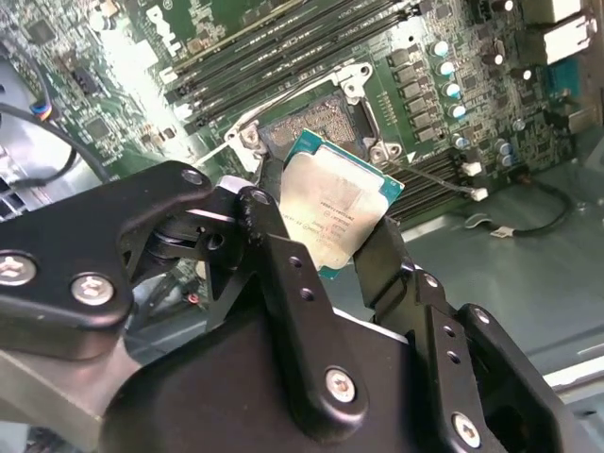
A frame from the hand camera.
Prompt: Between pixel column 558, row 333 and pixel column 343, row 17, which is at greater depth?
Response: pixel column 343, row 17

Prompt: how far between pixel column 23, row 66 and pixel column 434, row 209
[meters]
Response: 0.284 metres

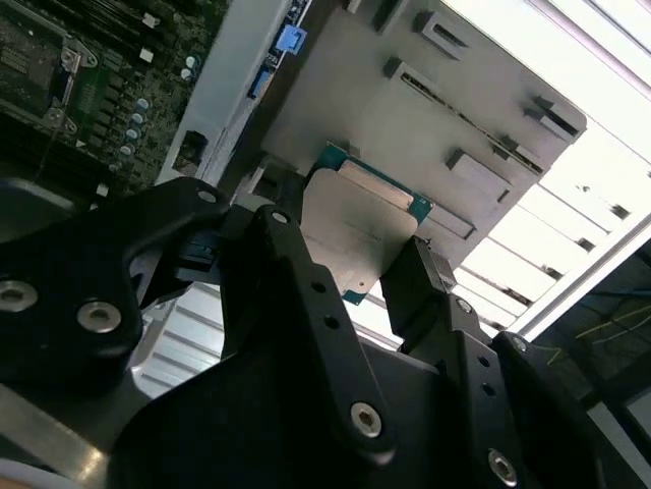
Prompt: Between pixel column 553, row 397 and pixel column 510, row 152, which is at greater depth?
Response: pixel column 510, row 152

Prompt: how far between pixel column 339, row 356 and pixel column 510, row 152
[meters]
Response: 0.288 metres

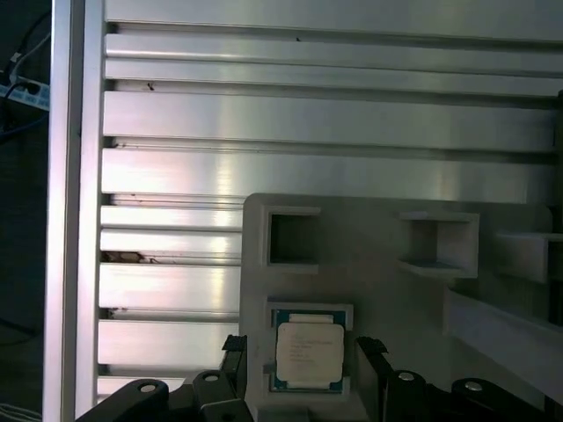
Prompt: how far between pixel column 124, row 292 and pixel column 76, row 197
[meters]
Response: 0.074 metres

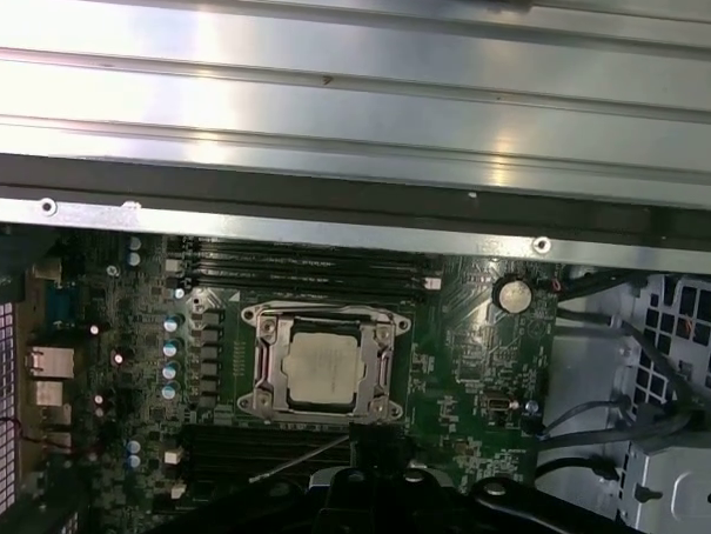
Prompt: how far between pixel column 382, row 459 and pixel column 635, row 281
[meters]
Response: 0.254 metres

